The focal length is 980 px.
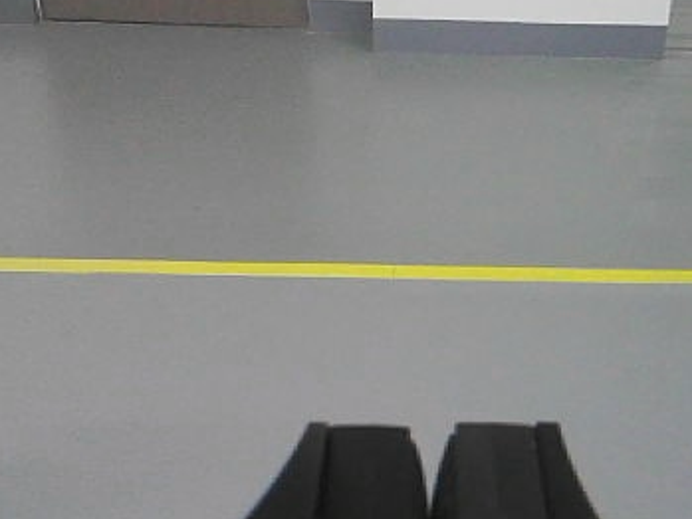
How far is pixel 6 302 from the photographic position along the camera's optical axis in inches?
73.01

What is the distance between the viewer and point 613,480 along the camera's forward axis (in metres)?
1.383

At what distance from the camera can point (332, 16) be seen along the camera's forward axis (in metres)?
3.314

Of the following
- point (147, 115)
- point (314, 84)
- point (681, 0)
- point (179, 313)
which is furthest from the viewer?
point (681, 0)

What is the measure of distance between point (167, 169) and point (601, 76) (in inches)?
52.91

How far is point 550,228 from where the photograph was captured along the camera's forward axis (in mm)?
2062

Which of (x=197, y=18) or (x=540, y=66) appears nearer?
(x=540, y=66)

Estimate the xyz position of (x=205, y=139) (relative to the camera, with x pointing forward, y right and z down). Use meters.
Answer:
(2.520, -0.354, -0.304)

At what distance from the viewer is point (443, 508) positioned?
111 millimetres

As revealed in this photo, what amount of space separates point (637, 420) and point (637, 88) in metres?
1.562

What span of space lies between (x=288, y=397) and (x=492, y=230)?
0.687m

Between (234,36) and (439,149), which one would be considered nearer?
(439,149)

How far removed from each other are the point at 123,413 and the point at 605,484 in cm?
73.7

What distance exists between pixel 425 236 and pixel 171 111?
976 millimetres

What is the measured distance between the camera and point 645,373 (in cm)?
159.7

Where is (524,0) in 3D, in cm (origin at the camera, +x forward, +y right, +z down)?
(301.7, 55.5, -80.9)

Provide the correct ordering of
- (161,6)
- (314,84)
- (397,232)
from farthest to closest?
(161,6) > (314,84) > (397,232)

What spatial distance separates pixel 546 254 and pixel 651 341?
0.344 meters

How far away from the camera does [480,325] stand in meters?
1.740

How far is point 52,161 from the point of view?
2410 millimetres

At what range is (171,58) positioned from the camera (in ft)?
10.149

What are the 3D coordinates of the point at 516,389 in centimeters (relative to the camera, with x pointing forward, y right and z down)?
(157.7, 27.6, 21.1)

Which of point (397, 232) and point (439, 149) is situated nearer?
point (397, 232)
